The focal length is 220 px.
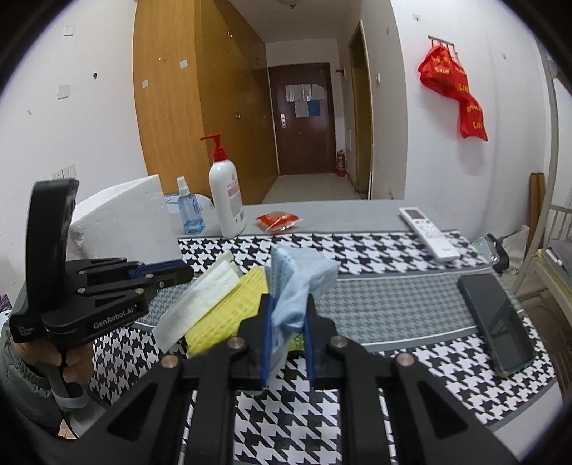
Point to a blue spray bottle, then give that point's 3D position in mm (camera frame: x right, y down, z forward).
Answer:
[190,207], at (-204, -75, 430)

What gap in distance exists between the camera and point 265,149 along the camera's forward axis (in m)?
2.922

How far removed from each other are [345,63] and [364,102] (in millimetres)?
878

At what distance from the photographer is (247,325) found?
0.089 meters

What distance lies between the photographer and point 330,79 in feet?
9.311

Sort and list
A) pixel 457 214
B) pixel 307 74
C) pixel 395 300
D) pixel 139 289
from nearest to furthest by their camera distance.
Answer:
pixel 139 289 < pixel 395 300 < pixel 457 214 < pixel 307 74

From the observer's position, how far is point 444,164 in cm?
103.2

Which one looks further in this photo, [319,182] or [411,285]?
[319,182]

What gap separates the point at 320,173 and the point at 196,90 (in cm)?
290.8

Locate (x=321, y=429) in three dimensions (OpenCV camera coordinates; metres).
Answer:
(0.028, 0.149, 0.127)

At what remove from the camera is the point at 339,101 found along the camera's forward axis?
3.027 meters

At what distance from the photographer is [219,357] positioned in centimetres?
6.6

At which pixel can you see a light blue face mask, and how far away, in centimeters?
(299,283), 11.2 centimeters

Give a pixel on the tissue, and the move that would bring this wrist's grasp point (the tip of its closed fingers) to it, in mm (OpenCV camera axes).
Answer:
[200,300], offset (-90, 23, 81)

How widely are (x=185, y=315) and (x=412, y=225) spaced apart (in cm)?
39.4

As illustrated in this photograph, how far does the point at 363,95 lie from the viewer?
2.047 meters

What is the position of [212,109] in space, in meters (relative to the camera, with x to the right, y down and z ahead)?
(-0.533, -0.968, 1.304)

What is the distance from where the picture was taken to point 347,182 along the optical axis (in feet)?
10.419

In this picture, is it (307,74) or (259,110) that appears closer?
(259,110)

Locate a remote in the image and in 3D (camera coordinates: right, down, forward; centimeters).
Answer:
(427, 233), at (24.6, -1.8, 32.4)

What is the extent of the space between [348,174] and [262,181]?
1.432 meters

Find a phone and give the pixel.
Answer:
(497, 322)
